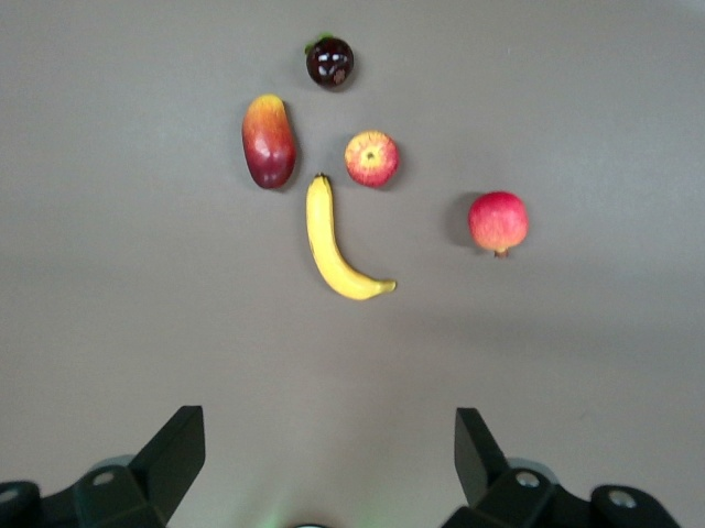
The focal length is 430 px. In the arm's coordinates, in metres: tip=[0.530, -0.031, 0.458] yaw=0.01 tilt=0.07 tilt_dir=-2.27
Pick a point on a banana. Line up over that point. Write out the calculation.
Banana: at (331, 248)
Where the gripper would land: (364, 265)
Gap right in the picture ≈ -0.045 m
Gap up in the picture ≈ 0.029 m
Picture right, in the arm's axes = (cos(yaw), sin(yaw)) = (cos(0.01), sin(0.01)) = (1.000, 0.010)
Picture up, in the arm's axes = (-sin(yaw), cos(yaw)) = (-0.010, 1.000)
Move = gap right × picture right + gap up × picture up = -0.045 × (1.000, 0.010) + 0.029 × (-0.010, 1.000) = (-0.045, 0.029) m
New position = tip + move = (0.530, -0.031) + (-0.045, 0.029) = (0.485, -0.002) m
Distance to move = √((-0.045)² + 0.029²) = 0.054 m
Lined up before moving (within 0.02 m)? 0.054 ≥ 0.02, so no
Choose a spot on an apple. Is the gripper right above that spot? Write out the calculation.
Apple: at (371, 158)
Where the gripper would land: (364, 265)
Gap right in the picture ≈ 0.012 m
Gap up in the picture ≈ 0.144 m
Picture right, in the arm's axes = (cos(yaw), sin(yaw)) = (cos(0.01), sin(0.01)) = (1.000, 0.010)
Picture up, in the arm's axes = (-sin(yaw), cos(yaw)) = (-0.010, 1.000)
Move = gap right × picture right + gap up × picture up = 0.012 × (1.000, 0.010) + 0.144 × (-0.010, 1.000) = (0.011, 0.144) m
New position = tip + move = (0.530, -0.031) + (0.011, 0.144) = (0.541, 0.113) m
Distance to move = √(0.011² + 0.144²) = 0.144 m
Lined up (within 0.02 m)? 0.144 ≥ 0.02, so no
